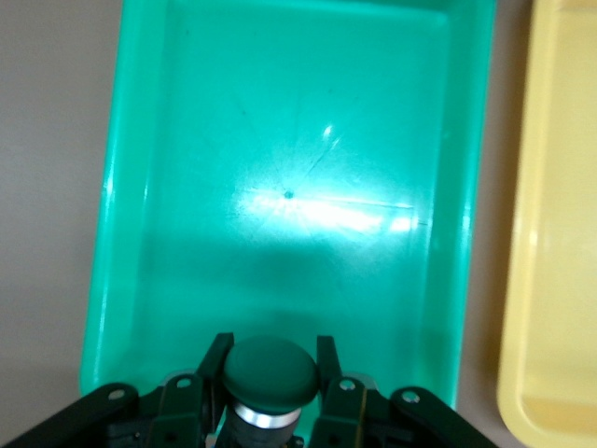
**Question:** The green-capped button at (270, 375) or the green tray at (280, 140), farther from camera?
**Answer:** green tray

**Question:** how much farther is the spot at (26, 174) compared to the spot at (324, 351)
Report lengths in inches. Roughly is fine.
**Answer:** 5

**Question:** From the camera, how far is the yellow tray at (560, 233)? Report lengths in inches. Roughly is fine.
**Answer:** 10

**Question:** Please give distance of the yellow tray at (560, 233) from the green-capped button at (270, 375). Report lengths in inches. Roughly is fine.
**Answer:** 10

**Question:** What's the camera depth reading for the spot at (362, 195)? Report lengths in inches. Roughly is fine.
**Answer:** 10

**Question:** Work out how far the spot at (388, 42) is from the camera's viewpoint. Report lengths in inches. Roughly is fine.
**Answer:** 10

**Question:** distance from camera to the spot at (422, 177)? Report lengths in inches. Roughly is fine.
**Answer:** 10

